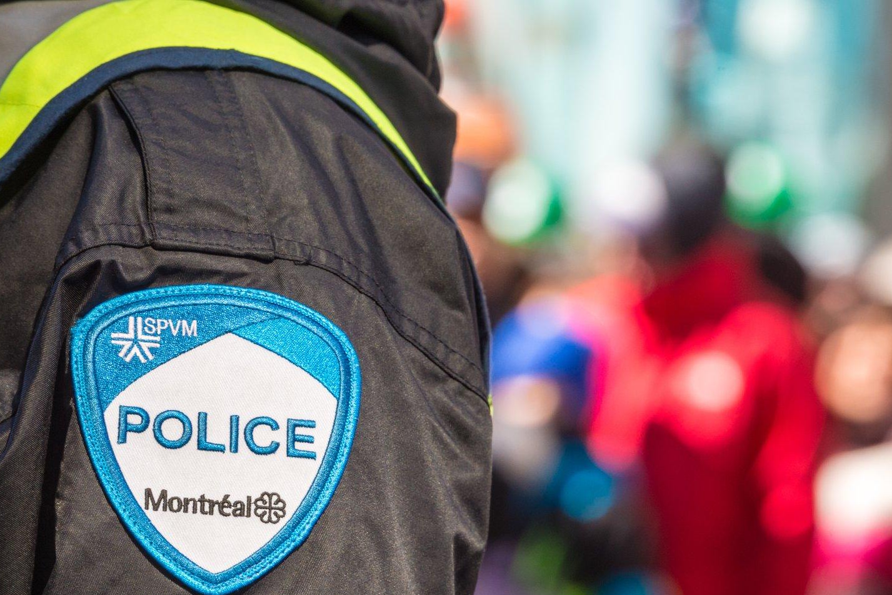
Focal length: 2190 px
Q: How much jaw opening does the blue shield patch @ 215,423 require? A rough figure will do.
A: 10 centimeters
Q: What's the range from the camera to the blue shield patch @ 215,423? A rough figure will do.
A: 76 centimeters
